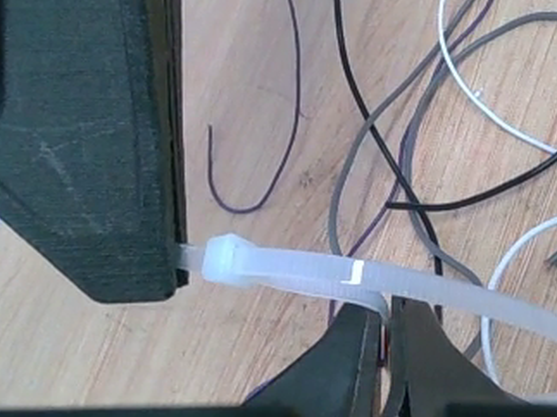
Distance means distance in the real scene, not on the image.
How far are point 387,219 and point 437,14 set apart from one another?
0.337 ft

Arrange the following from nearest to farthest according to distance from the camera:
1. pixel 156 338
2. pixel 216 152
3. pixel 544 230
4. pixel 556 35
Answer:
pixel 544 230 → pixel 556 35 → pixel 156 338 → pixel 216 152

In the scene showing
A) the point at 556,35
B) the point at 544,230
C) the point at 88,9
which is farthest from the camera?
the point at 556,35

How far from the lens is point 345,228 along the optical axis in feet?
0.94

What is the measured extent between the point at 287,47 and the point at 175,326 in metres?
0.16

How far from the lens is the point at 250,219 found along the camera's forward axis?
337 millimetres

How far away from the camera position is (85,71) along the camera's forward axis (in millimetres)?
104

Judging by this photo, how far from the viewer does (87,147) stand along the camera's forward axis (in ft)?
0.35

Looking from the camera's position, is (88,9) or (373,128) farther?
(373,128)

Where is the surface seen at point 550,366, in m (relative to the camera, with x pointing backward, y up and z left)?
(-0.193, -0.048, -0.082)

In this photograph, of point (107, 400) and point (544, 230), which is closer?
point (544, 230)

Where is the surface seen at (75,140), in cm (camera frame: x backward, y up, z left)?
(-10.6, 1.0, 3.0)

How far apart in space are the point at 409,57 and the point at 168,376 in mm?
188

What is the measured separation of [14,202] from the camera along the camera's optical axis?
108 mm

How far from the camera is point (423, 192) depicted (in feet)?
0.86

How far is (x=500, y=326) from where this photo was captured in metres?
0.21

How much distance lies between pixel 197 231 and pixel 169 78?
26.3 cm

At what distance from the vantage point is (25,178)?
107 mm

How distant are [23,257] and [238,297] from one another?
25.6 cm

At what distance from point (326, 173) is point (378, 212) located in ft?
0.14

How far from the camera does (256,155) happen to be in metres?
0.36

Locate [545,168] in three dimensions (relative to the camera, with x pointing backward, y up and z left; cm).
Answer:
(-22.5, 1.4, -9.3)

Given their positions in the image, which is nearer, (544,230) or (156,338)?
(544,230)
